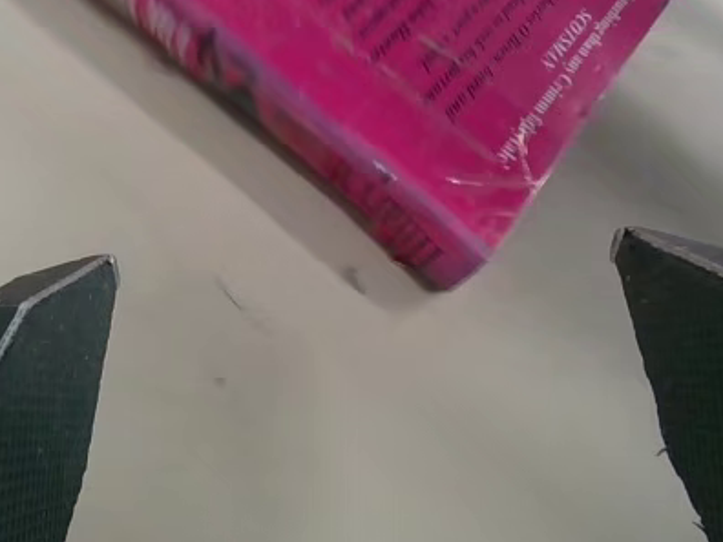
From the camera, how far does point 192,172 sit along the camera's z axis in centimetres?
18.6

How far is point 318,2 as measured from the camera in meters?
0.198

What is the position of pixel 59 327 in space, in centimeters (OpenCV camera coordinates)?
(-3.3, 0.6, 7.8)

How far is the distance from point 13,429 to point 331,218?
0.460 ft

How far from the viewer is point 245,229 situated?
18.5 centimetres

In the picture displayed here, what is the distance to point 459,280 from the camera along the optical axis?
196 mm

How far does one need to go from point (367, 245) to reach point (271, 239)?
29mm

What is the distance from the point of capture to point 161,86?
196mm

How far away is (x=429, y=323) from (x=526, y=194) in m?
0.043

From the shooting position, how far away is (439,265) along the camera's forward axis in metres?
0.196

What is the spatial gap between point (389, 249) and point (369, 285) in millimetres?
14

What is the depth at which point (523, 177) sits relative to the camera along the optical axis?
19.7cm

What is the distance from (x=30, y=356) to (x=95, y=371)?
2.1 cm

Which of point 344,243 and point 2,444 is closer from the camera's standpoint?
point 2,444

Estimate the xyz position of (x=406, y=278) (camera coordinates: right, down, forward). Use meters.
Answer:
(0.012, 0.002, 0.202)

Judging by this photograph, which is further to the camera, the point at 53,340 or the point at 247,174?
the point at 247,174

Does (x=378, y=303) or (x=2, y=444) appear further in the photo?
(x=378, y=303)

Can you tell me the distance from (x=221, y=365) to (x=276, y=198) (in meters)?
0.056

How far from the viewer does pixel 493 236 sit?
18.9cm

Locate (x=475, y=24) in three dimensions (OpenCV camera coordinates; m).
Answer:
(0.034, -0.074, 0.216)

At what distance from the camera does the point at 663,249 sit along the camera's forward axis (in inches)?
3.68
